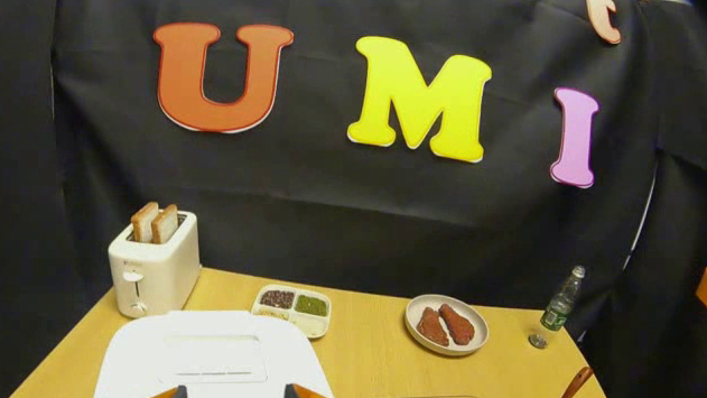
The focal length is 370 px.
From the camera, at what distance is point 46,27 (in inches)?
19.49

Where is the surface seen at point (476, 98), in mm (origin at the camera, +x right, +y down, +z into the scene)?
(304, -268, 787)

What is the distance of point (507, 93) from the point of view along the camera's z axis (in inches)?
31.17

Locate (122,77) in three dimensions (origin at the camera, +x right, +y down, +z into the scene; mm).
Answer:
(-498, -336, 651)

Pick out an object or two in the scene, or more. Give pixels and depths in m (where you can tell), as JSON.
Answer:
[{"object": "tan wooden table", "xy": [388, 366], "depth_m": 0.551}, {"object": "white lidded rice cooker", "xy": [208, 366]}]

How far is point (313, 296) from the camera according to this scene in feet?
2.289

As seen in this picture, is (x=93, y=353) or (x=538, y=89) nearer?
(x=93, y=353)

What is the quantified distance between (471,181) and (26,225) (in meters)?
1.046

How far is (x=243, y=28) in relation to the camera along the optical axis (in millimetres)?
688

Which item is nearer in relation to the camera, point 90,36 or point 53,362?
point 53,362

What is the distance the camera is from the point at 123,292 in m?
0.499

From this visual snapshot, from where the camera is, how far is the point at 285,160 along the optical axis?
77.4 centimetres

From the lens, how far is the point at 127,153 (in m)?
0.697

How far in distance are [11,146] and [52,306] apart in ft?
1.597

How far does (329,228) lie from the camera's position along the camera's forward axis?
81.8cm

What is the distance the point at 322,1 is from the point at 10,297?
41.98 inches

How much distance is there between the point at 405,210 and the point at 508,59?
20.03 inches

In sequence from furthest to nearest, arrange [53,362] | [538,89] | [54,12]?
[538,89] → [54,12] → [53,362]
